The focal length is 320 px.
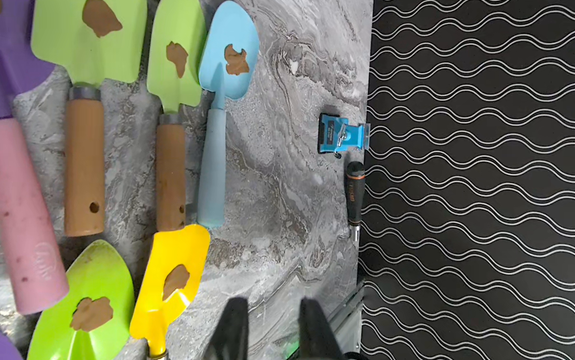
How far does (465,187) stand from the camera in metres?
0.637

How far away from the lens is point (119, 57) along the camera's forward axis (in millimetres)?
225

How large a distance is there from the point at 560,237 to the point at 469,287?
0.171 metres

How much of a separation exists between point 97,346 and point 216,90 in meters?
0.215

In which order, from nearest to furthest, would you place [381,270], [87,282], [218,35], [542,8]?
[87,282] < [218,35] < [542,8] < [381,270]

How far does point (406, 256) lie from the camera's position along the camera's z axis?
0.715m

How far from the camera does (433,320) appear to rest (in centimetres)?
69.6

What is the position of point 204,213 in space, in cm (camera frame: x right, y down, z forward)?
(-7.6, 2.6, 29.6)

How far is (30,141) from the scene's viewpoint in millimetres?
195

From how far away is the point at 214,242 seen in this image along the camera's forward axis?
34.6 cm

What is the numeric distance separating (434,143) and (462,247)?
7.65 inches

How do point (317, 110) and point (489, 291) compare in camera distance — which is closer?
point (317, 110)

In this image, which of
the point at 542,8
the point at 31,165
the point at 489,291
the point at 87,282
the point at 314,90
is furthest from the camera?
the point at 489,291

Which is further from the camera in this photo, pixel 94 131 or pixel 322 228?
pixel 322 228

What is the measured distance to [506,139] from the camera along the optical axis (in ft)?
1.938

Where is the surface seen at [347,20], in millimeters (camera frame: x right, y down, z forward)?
(105, -267, 546)

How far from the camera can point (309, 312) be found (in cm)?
9.2

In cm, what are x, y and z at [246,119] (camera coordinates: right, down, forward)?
(-4.7, -6.6, 36.0)

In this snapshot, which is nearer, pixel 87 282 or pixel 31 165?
pixel 31 165

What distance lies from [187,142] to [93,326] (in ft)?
0.491

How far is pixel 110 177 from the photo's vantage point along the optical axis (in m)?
0.241

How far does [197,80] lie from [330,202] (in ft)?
1.154

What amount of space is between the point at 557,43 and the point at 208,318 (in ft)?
2.189
